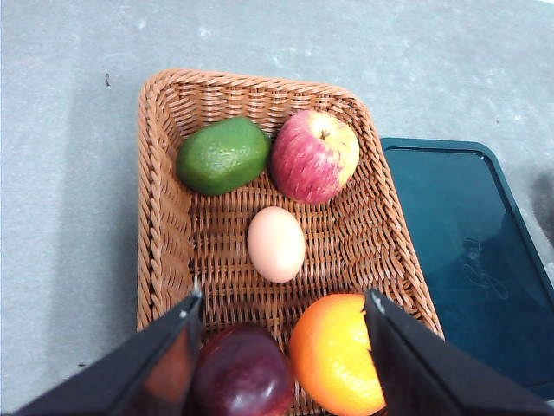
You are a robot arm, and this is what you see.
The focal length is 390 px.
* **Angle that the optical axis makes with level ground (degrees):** 58 degrees
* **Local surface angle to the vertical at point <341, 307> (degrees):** 62 degrees
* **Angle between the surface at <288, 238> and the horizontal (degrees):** 4 degrees
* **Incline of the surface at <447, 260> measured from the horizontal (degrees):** 0 degrees
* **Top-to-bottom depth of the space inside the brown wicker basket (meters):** 0.053 m
